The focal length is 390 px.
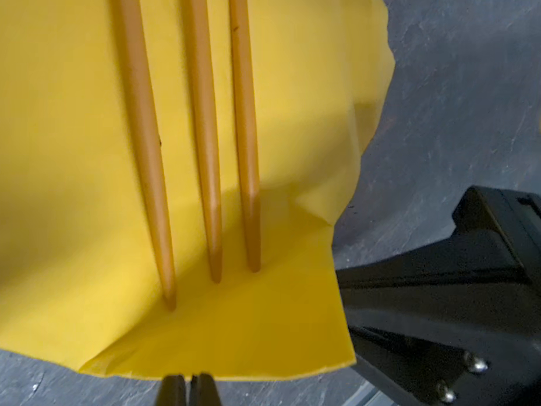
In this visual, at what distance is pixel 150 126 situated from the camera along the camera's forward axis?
0.423 feet

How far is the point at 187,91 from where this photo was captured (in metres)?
0.141

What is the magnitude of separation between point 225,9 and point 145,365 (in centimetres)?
12.7

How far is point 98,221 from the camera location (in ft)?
0.414

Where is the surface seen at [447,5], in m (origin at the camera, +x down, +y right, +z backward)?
(-0.118, 0.107, -0.270)

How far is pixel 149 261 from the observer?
0.145 meters

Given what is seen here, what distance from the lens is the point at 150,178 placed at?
0.135m

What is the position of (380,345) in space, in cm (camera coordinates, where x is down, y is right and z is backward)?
(5.3, 4.1, -17.4)

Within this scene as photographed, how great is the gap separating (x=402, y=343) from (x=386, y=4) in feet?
0.526

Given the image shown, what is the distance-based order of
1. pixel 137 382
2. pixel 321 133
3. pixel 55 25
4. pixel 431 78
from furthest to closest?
1. pixel 431 78
2. pixel 321 133
3. pixel 137 382
4. pixel 55 25

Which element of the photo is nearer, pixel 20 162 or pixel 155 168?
pixel 20 162

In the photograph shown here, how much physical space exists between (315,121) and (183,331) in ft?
0.359

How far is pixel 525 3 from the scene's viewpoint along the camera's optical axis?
357 millimetres

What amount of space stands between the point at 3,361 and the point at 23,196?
52mm

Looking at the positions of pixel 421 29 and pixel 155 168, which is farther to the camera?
pixel 421 29

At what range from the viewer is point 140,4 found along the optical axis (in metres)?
0.120

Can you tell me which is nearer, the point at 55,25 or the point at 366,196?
the point at 55,25

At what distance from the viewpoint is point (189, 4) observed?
13.2 cm

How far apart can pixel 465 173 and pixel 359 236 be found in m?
0.136

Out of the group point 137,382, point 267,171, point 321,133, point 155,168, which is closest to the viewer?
point 155,168

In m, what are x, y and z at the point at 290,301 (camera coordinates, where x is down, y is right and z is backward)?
(0.034, 0.006, -0.155)

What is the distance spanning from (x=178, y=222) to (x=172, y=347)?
1.69 inches

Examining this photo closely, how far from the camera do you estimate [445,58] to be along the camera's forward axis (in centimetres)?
28.1
